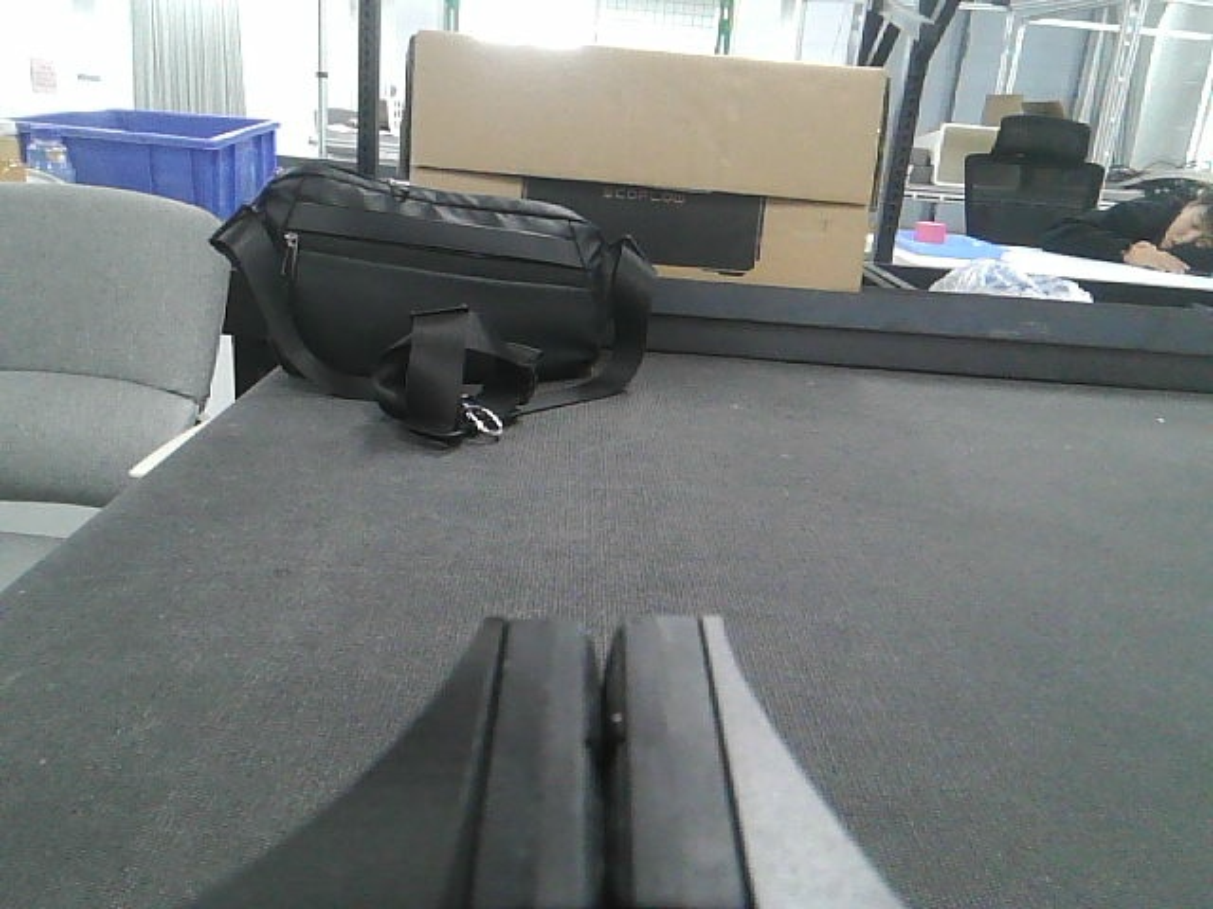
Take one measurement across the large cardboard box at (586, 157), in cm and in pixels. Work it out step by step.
Real span ≈ 44.7 cm
Edges: (406, 142), (872, 181)
Apparent span = √((872 - 406)² + (181 - 142)²) = 468 px
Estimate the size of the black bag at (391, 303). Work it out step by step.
Real span ≈ 32.1 cm
Edges: (247, 278), (643, 347)
Apparent span = √((643 - 247)² + (347 - 278)²) = 402 px
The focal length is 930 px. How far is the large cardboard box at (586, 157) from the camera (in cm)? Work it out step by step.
Depth = focal length × real span / apparent span = 930 × 44.7 / 468 = 88.8 cm
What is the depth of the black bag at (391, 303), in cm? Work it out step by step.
Depth = focal length × real span / apparent span = 930 × 32.1 / 402 = 74.3 cm
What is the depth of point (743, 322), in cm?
91.1
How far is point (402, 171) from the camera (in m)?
0.92
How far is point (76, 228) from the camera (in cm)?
114.2
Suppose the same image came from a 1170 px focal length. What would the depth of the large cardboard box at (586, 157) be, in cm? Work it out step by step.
Depth = focal length × real span / apparent span = 1170 × 44.7 / 468 = 111.8 cm
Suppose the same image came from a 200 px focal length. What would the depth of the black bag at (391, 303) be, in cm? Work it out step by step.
Depth = focal length × real span / apparent span = 200 × 32.1 / 402 = 16.0 cm
